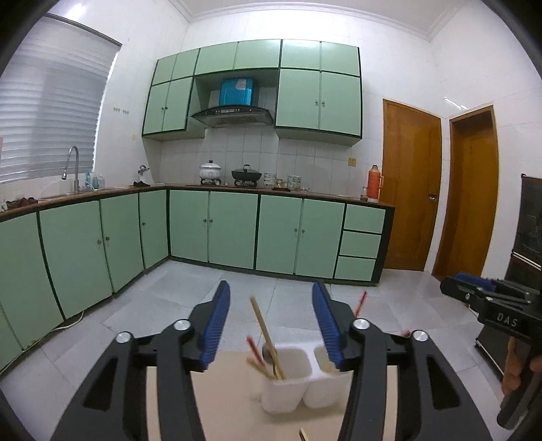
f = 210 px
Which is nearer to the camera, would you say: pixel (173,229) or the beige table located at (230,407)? The beige table located at (230,407) is nearer.
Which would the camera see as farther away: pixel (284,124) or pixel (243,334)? The farther one is pixel (284,124).
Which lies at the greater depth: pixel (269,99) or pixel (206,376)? pixel (269,99)
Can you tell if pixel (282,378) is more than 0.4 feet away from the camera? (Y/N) Y
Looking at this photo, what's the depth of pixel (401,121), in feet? 6.1 feet, roughly.
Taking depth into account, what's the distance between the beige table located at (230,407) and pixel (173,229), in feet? That's roughly 6.4 feet.
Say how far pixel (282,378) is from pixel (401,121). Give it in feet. Looks like 8.8 feet.
